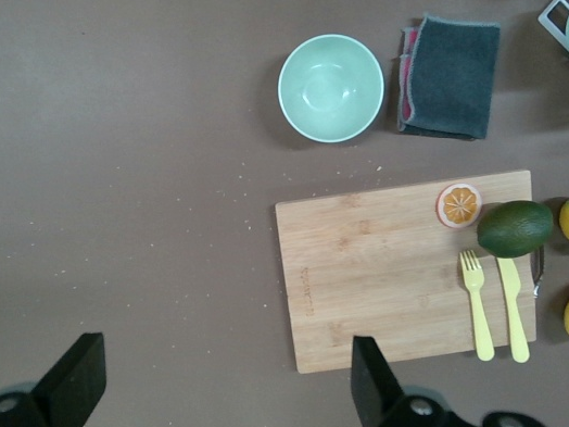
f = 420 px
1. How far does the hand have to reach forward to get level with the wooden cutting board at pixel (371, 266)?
Around 14.8 in to go.
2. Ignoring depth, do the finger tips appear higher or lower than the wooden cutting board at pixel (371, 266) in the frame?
In the frame, the finger tips appear lower than the wooden cutting board at pixel (371, 266).
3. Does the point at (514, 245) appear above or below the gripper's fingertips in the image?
In the image, the point at (514, 245) is above the gripper's fingertips.
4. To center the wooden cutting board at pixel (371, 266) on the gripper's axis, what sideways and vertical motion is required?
Shift 6.3 in to the right and 3.2 in down.
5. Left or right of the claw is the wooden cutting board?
Right, I think.
